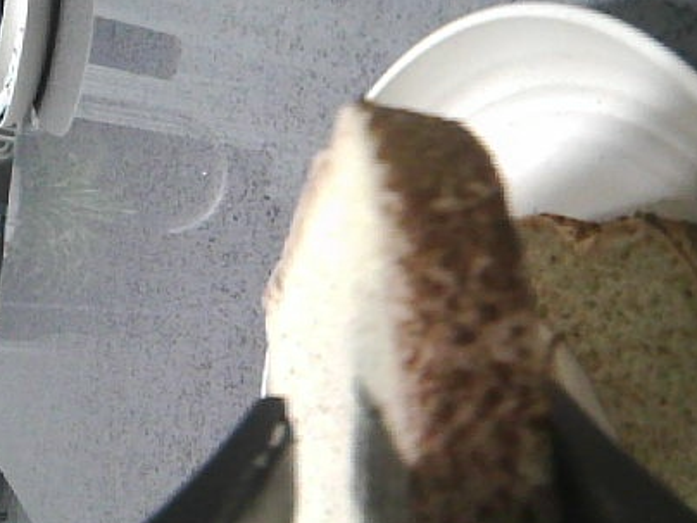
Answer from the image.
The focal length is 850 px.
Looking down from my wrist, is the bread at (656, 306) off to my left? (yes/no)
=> no
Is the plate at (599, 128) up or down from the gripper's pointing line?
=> It's up.
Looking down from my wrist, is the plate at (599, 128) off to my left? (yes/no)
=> no
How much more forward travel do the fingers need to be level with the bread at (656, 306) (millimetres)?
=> Roughly 33 mm ahead of the tips.
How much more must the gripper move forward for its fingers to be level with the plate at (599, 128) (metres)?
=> That'd be 0.076 m.
